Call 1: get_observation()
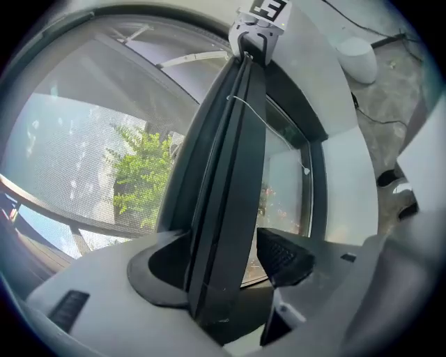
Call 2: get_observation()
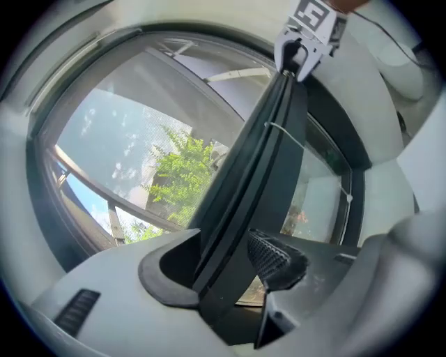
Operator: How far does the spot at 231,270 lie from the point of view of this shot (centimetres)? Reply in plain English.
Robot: Close to 12.1cm.
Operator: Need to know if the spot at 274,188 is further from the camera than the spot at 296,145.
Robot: no
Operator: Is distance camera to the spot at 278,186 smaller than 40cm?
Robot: yes
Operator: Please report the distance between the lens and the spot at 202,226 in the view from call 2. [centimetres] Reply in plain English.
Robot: About 11.8cm.
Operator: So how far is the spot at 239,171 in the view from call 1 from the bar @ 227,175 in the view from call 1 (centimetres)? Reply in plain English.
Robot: Best guess: 2.2cm.
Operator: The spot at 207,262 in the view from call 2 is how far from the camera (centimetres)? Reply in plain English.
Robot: Roughly 11.3cm.
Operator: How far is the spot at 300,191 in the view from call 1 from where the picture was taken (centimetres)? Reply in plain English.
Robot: About 49.8cm from the camera.
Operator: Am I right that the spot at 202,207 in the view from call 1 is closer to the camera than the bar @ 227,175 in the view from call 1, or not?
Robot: yes
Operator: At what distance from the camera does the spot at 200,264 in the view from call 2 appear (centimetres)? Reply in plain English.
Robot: Looks like 11.3cm.
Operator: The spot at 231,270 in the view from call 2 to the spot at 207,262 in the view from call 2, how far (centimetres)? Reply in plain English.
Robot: 3.9cm or so.
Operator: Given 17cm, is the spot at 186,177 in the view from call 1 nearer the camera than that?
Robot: yes
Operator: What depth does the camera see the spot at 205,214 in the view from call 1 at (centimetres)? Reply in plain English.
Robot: Its depth is about 9.7cm.
